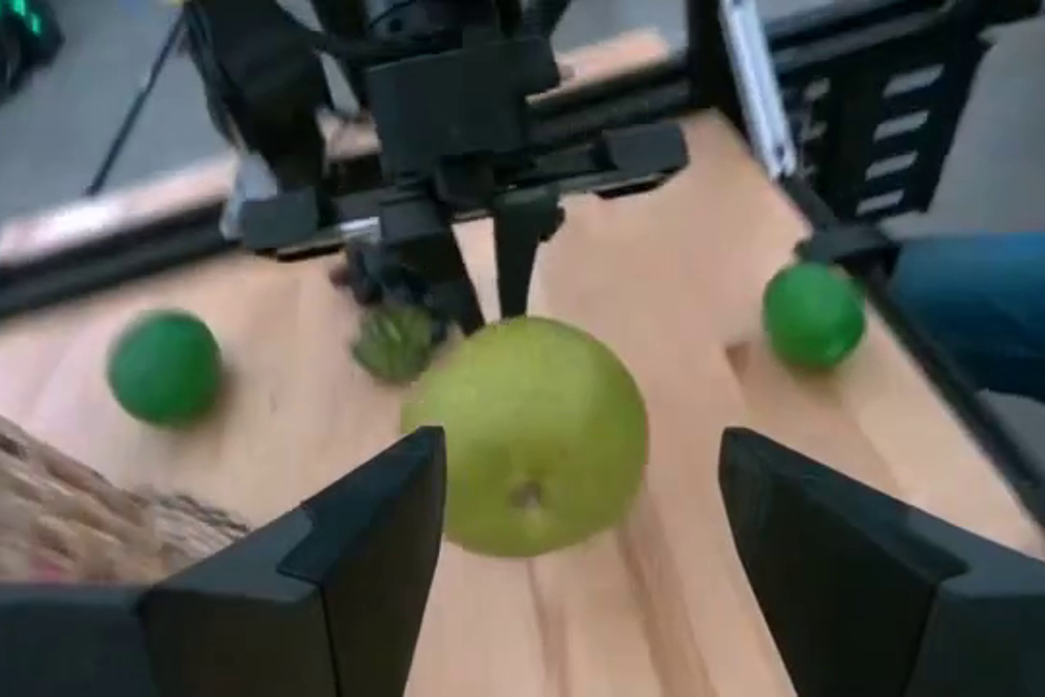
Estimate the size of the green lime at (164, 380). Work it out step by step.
Real size ≈ 7.9 cm
Edges: (164, 310), (164, 424)
Size in pixels = 424 - 310 = 114 px
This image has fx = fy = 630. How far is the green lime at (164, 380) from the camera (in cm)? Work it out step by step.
Depth = focal length × real size / size in pixels = 630 × 7.9 / 114 = 43.7 cm
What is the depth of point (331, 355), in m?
0.448
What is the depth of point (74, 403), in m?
0.477
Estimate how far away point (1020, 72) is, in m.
1.799
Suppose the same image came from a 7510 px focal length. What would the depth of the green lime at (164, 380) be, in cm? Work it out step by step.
Depth = focal length × real size / size in pixels = 7510 × 7.9 / 114 = 520.4 cm
